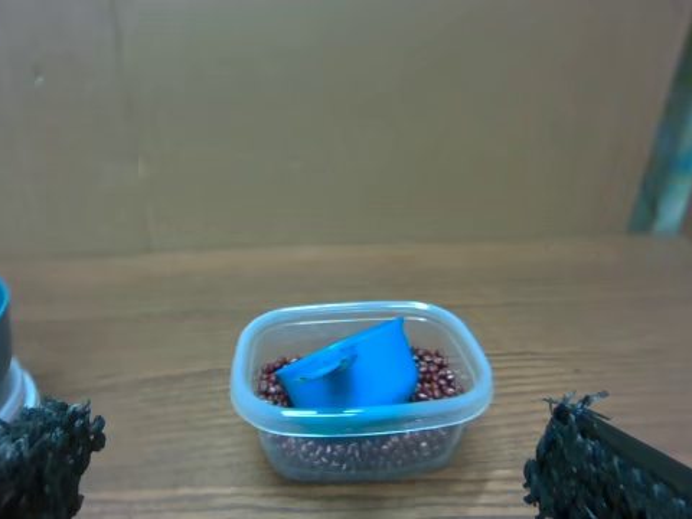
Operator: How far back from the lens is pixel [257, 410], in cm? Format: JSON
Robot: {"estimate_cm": 25.5}
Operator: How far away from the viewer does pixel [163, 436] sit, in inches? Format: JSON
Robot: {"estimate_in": 12.9}
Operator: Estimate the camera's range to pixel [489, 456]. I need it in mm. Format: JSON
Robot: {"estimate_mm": 321}
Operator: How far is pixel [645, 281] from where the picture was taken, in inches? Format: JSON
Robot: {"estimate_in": 21.8}
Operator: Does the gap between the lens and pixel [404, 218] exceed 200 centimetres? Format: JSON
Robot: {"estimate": false}
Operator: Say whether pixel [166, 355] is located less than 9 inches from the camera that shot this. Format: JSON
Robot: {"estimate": false}
